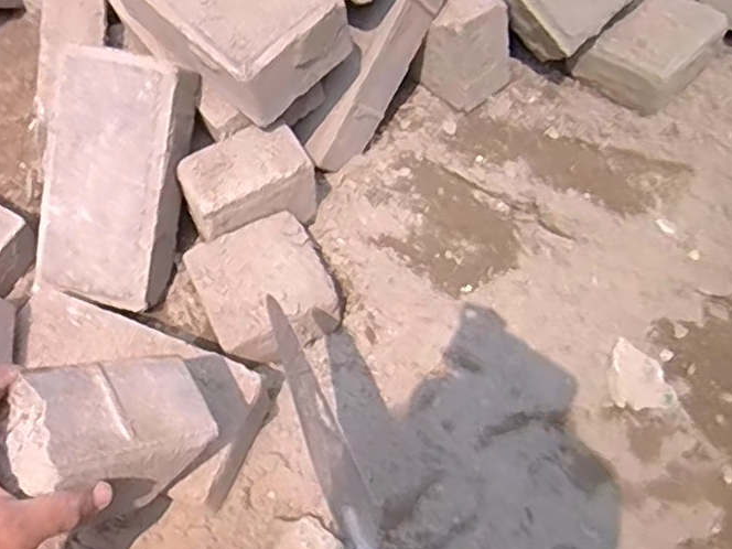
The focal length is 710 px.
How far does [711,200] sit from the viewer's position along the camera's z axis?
0.647 m

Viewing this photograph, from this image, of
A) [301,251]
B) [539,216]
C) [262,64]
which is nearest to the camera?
[262,64]

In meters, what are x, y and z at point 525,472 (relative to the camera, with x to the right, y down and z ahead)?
(0.118, 0.149, 0.538)

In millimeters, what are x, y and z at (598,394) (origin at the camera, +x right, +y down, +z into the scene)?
(177, 93, 562)

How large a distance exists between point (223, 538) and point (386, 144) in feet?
1.344

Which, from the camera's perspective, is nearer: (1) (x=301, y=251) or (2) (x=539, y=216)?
(1) (x=301, y=251)

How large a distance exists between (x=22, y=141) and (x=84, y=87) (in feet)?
0.693

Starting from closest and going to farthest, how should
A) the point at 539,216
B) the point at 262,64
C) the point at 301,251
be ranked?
the point at 262,64, the point at 301,251, the point at 539,216

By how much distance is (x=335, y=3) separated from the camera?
547mm

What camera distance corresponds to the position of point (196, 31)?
21.69 inches

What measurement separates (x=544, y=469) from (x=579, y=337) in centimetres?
11.3

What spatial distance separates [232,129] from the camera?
0.604m

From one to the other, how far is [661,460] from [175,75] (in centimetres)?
47.1

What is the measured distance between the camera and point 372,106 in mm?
679

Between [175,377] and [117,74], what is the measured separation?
265 millimetres

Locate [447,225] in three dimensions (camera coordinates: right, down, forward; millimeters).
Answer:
(73, -45, 667)

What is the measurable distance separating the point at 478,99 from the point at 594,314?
25.3 centimetres

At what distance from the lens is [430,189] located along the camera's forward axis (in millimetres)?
690

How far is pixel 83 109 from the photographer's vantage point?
559mm

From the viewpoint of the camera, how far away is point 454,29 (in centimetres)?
65.3

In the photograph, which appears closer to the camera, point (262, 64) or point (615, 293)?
point (262, 64)

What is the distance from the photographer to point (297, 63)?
0.557 metres
